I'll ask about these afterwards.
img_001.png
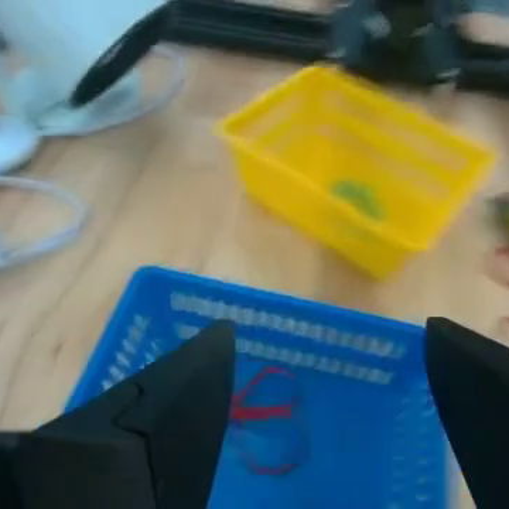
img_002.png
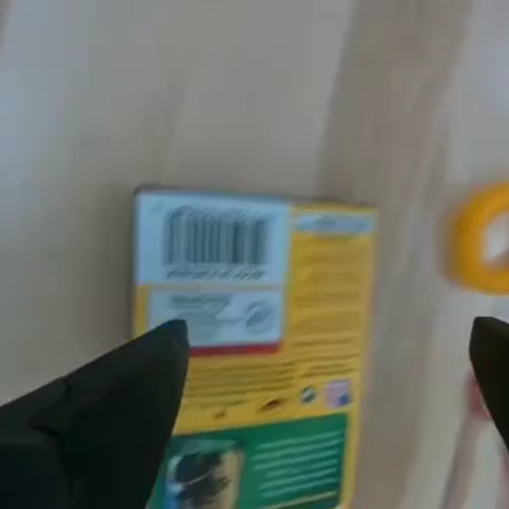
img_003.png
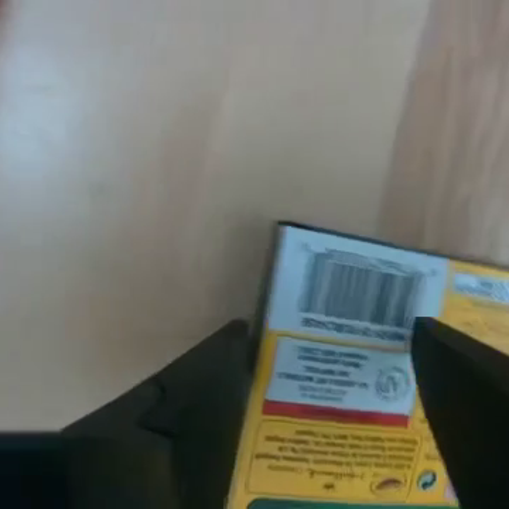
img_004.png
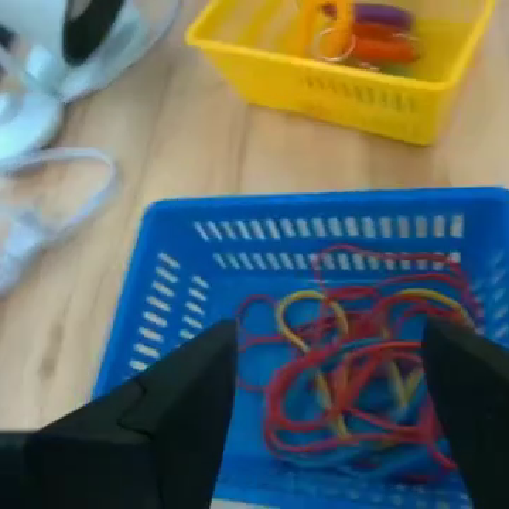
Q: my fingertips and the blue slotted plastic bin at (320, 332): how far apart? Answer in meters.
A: 0.103
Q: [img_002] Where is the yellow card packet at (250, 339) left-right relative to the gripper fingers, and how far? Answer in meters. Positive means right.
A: -0.022
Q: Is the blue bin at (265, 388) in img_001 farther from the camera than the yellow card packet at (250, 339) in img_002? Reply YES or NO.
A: YES
